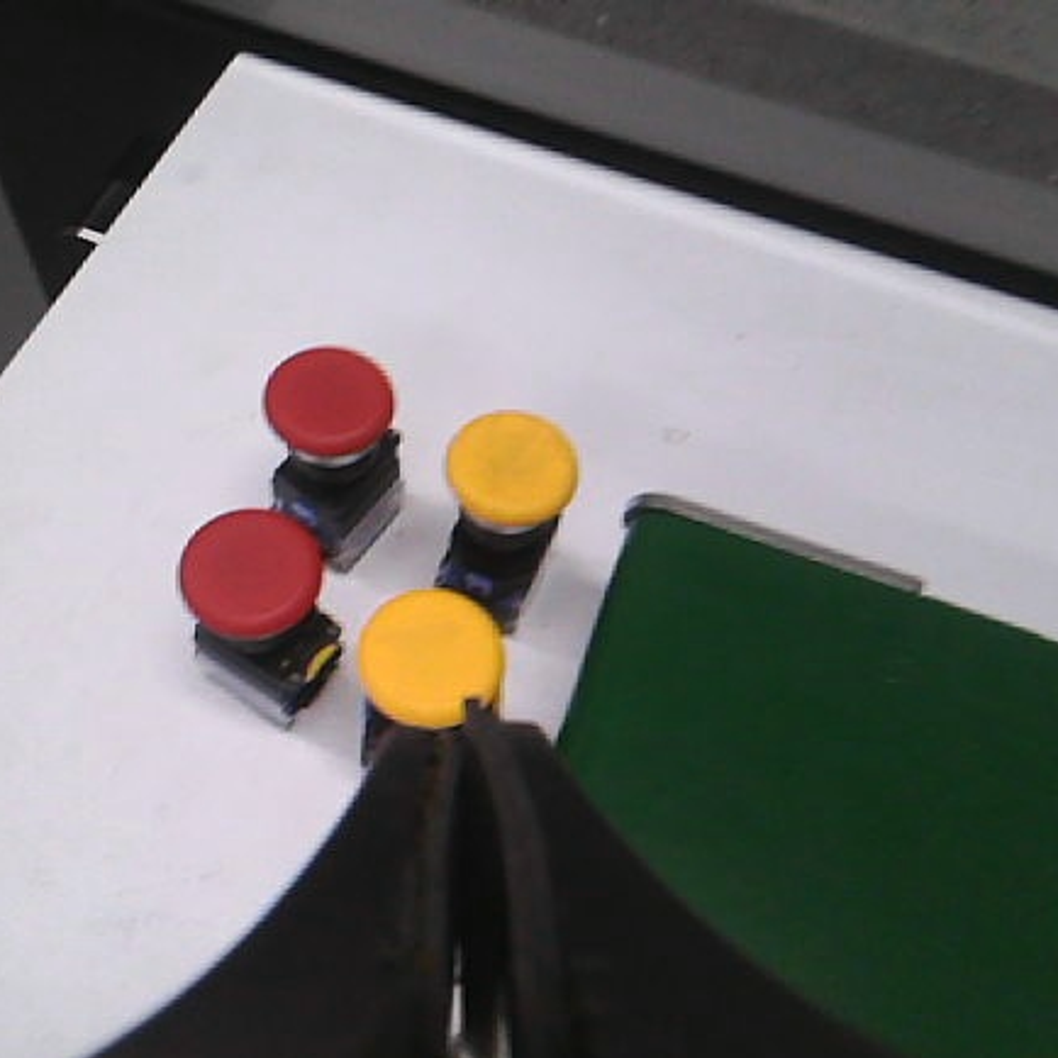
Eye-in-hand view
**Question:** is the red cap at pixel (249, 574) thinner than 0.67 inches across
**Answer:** No

